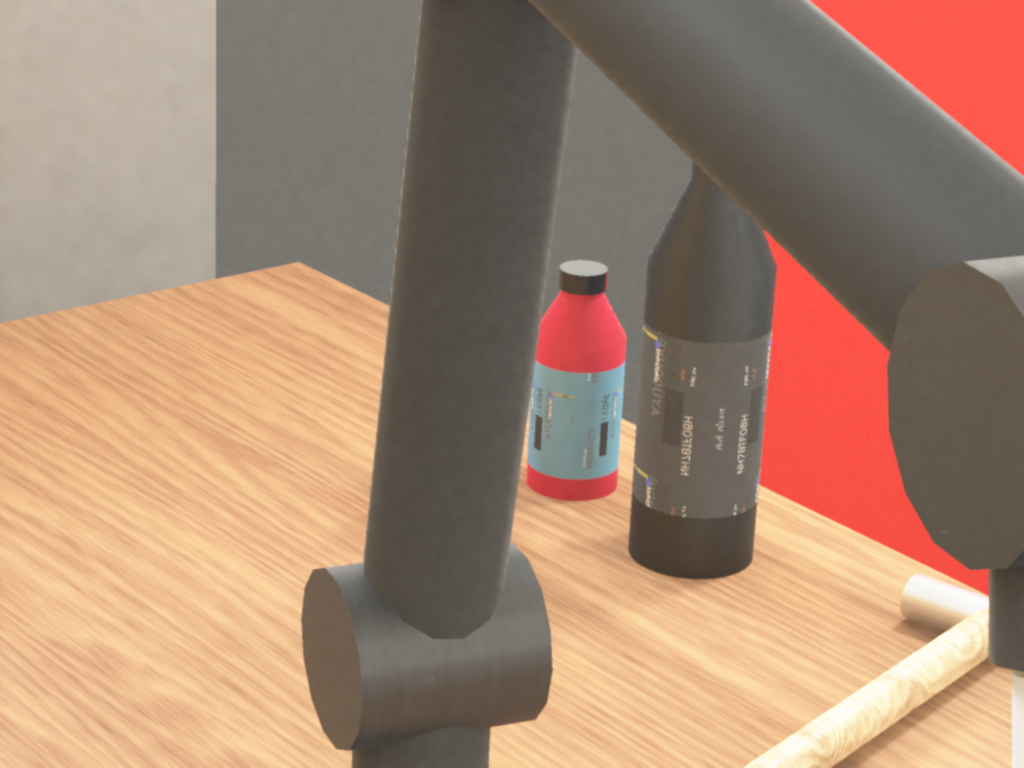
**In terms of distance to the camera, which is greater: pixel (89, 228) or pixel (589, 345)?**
Pixel (89, 228)

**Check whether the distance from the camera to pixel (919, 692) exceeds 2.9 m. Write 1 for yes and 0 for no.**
0

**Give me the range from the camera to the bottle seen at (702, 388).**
1.52 m

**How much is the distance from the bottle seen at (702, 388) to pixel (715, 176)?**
0.71 m

